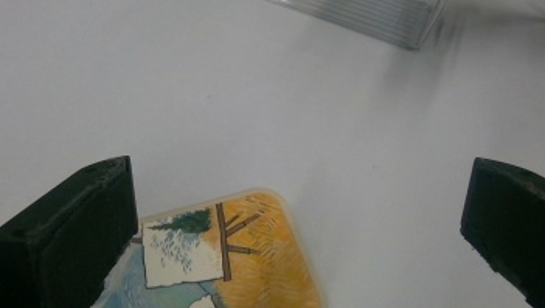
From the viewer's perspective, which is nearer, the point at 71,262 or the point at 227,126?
the point at 71,262

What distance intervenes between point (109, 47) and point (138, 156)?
0.116 m

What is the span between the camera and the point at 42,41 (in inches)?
10.52

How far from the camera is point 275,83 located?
0.886 feet

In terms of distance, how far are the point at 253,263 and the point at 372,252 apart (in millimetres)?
71

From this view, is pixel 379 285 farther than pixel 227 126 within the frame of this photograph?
No

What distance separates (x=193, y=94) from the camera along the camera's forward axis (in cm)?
25.3

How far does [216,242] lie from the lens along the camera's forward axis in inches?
7.09

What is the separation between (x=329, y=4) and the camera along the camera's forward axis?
1.127 ft

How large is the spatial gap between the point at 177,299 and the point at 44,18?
0.885 ft

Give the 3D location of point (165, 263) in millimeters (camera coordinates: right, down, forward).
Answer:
(-55, 56, 172)

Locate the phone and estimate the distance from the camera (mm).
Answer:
(230, 269), 172 mm

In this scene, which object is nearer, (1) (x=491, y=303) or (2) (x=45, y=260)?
(2) (x=45, y=260)

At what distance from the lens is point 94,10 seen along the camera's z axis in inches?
11.75

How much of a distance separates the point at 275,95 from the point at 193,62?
0.074m

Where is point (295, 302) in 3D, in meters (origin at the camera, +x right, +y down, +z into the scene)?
(0.011, 0.073, 0.166)

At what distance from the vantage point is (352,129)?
9.89 inches

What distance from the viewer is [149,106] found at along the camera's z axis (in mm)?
241
